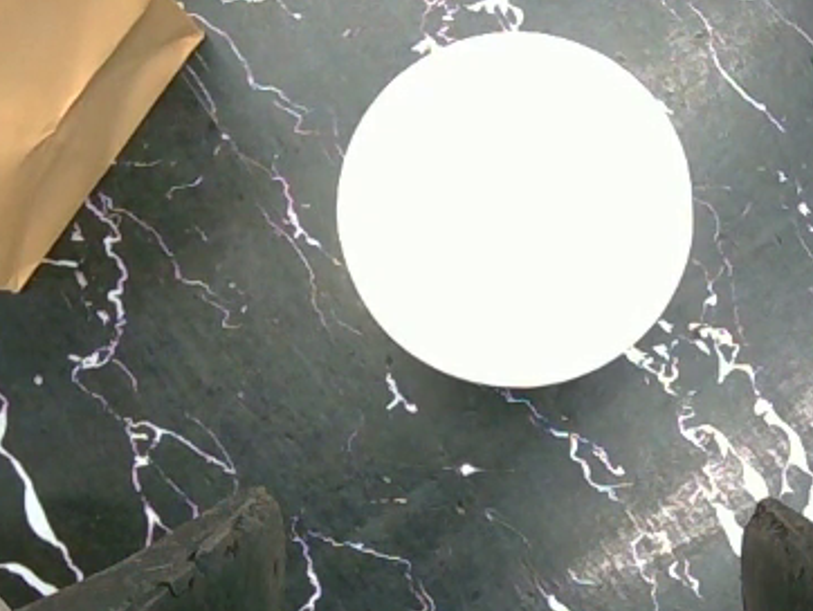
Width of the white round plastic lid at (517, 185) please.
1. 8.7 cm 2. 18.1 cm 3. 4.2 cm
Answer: 1
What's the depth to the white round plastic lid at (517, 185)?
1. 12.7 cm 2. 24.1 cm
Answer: 2
